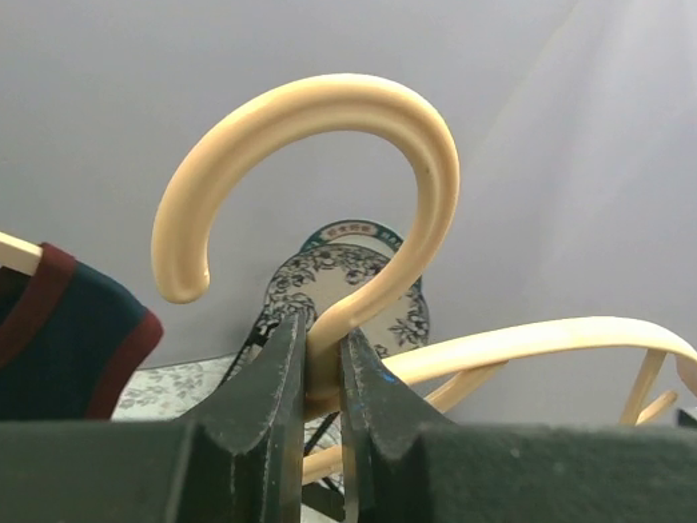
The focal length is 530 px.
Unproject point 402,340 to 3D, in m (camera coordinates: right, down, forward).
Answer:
(0.070, 0.104, 0.690)

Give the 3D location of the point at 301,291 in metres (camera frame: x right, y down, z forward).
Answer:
(-0.062, 0.039, 0.683)

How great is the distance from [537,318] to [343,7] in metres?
0.569

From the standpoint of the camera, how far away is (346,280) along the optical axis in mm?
671

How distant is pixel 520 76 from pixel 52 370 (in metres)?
0.840

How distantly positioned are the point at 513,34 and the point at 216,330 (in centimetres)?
68.7

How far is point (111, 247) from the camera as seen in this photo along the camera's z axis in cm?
69.0

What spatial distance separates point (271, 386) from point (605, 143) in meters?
0.835

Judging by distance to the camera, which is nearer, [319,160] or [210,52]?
[210,52]

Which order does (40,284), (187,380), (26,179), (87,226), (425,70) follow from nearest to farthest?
(40,284) → (26,179) → (87,226) → (425,70) → (187,380)

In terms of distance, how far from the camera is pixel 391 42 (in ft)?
2.336

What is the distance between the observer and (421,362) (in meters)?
0.157

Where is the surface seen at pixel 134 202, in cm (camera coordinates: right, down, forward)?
(-27.6, -7.7, 66.4)

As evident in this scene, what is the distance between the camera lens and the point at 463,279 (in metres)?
0.989

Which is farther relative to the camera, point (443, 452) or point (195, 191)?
point (195, 191)

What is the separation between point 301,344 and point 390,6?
0.657 m

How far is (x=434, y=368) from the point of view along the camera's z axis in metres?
0.157

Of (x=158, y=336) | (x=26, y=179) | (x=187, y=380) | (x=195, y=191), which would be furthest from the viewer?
(x=187, y=380)

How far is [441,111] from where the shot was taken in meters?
0.850

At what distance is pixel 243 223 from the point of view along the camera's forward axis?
0.796 meters

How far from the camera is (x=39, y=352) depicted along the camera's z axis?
305mm

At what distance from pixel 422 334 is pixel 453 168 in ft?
1.908

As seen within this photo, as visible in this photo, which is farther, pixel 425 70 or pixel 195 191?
pixel 425 70
